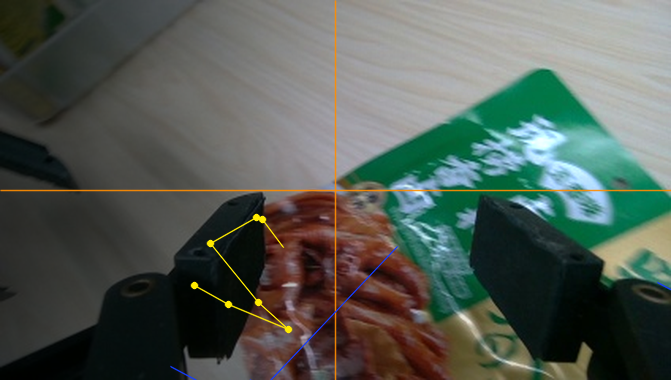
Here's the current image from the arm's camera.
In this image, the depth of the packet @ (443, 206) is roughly 7.4in.
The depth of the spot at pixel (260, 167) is 9.3in.
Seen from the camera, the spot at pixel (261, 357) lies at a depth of 6.9in.
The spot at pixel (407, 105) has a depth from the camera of 9.2in.
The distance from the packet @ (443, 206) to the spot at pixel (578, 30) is 6.6in.
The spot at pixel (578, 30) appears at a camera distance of 9.2in.
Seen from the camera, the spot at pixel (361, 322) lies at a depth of 6.6in.
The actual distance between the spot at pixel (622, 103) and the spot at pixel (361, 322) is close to 7.9in.
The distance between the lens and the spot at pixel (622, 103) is 8.0in.
